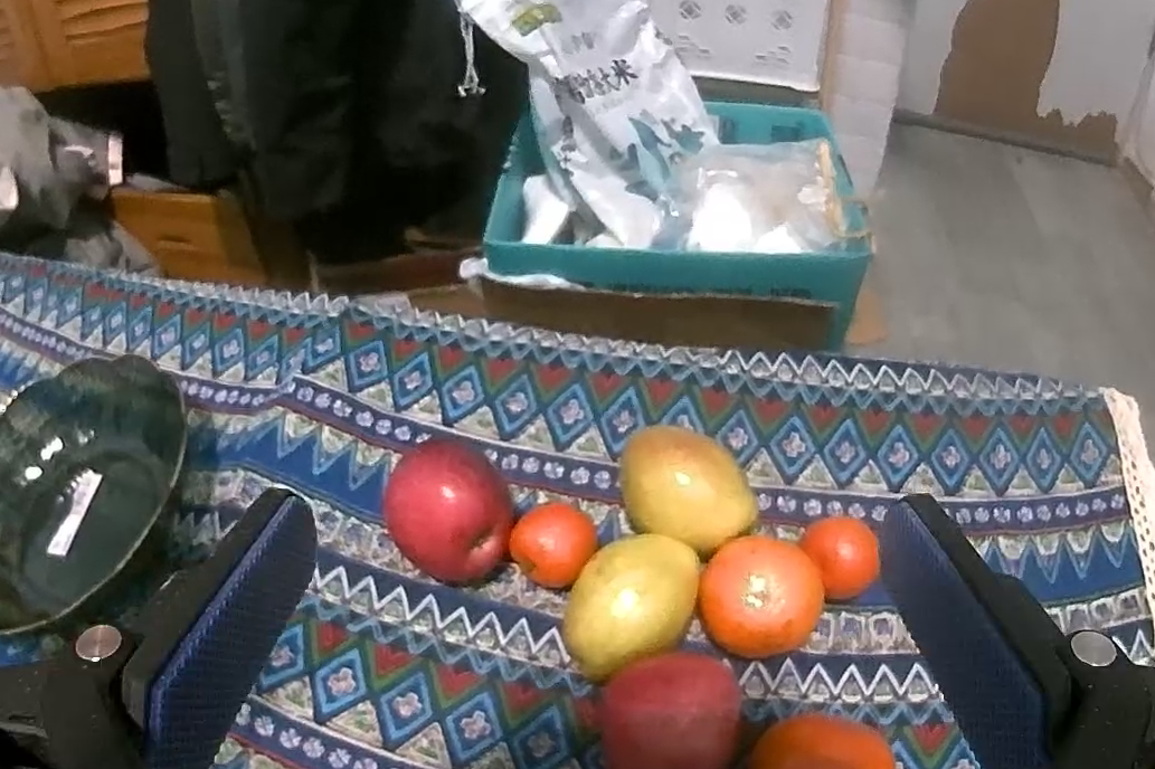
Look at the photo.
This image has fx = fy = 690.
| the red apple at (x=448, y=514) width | 7.4 centimeters |
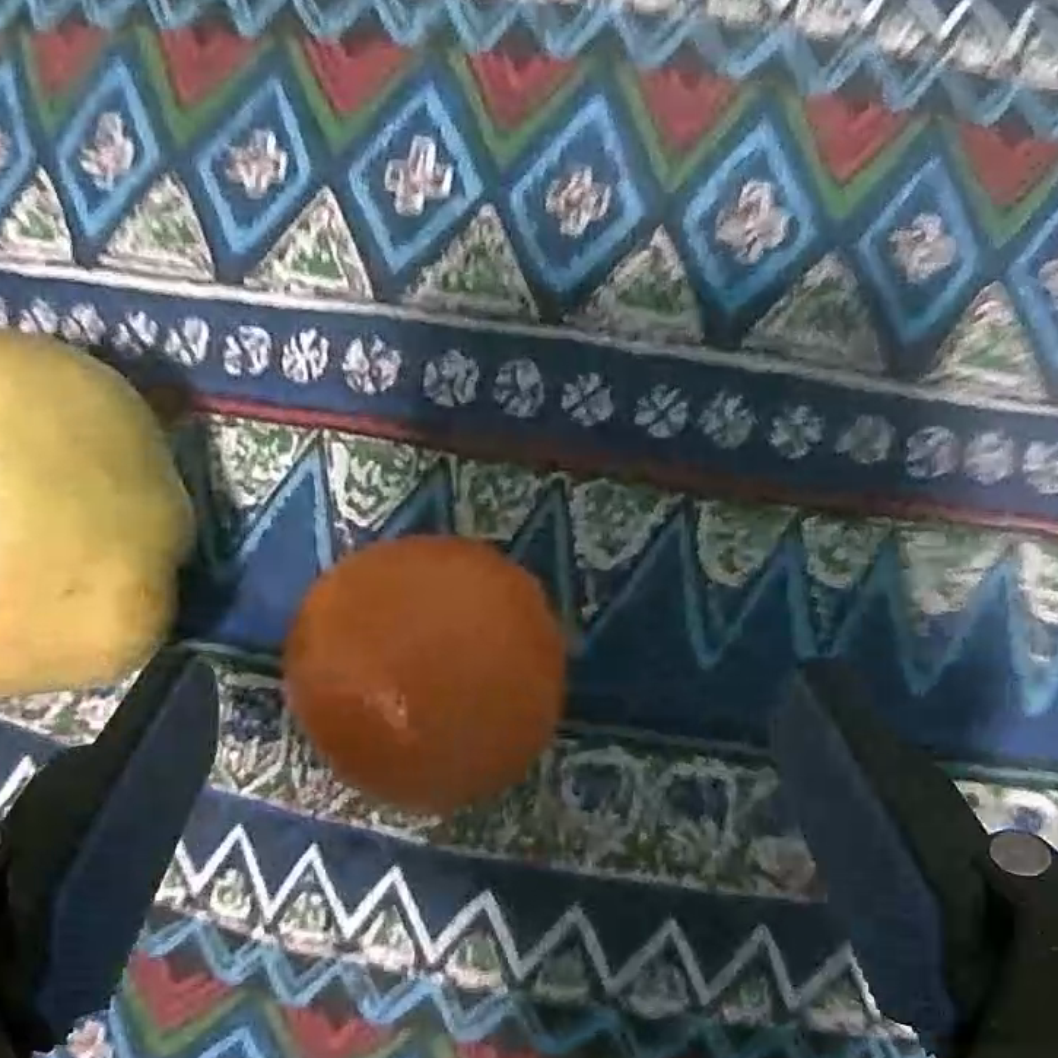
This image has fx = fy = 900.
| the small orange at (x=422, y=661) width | 4.4 centimeters |
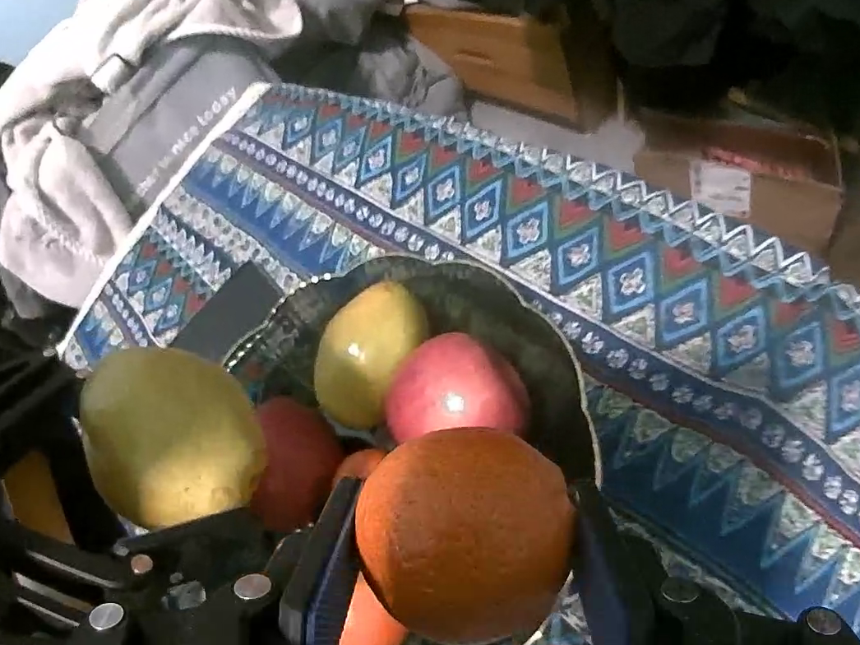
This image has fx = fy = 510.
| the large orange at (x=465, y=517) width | 4.2 centimeters |
